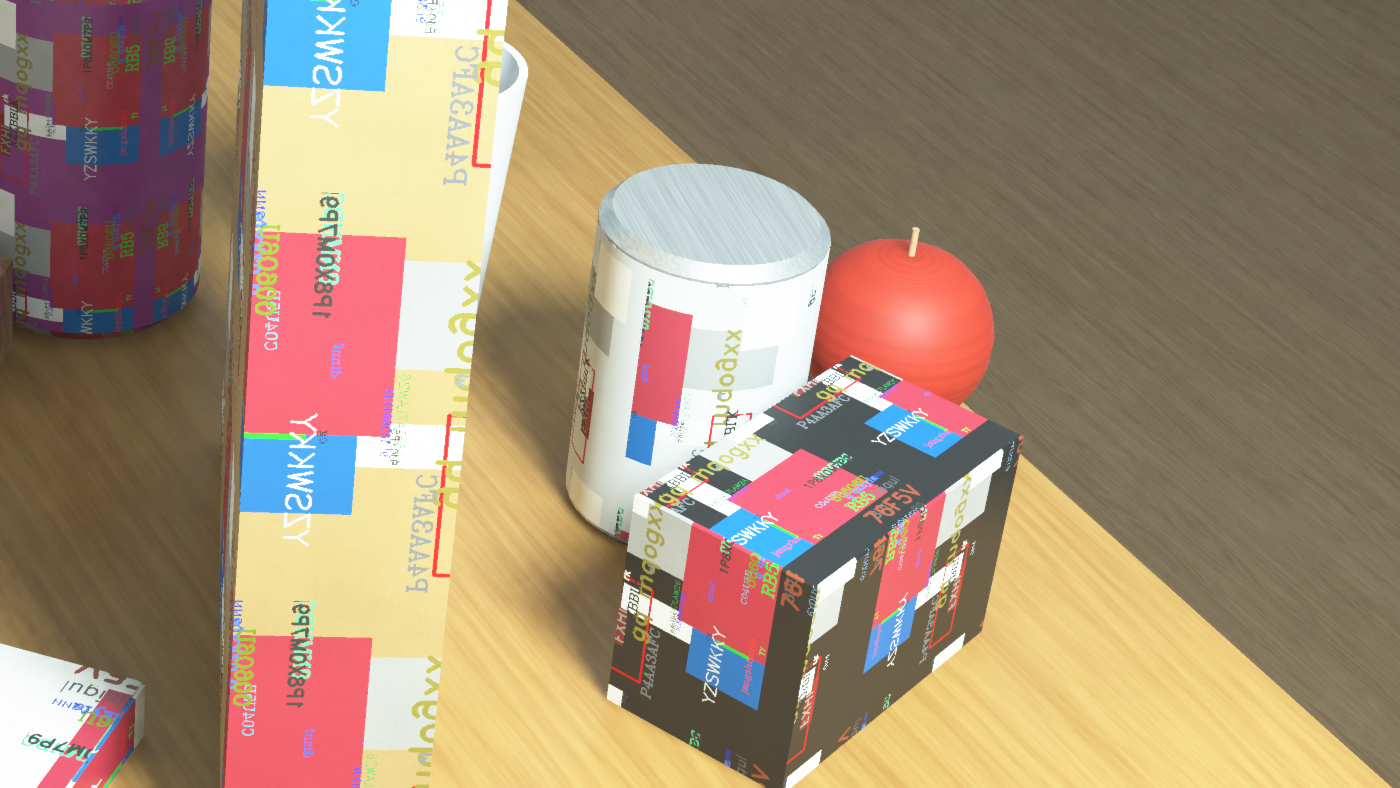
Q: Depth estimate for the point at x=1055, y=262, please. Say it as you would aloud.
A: Two thousand eight hundred three millimetres.
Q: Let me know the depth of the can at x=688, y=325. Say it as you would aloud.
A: Nine hundred thirty-six millimetres.
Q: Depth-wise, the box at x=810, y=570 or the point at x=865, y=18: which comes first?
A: The box at x=810, y=570.
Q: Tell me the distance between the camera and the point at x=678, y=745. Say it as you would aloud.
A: Nine hundred four millimetres.
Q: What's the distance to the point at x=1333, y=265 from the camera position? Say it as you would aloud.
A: Two thousand eight hundred sixty-seven millimetres.
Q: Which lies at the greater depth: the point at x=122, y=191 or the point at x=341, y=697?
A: The point at x=122, y=191.
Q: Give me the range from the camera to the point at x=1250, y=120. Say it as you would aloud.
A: Three thousand one hundred seventeen millimetres.
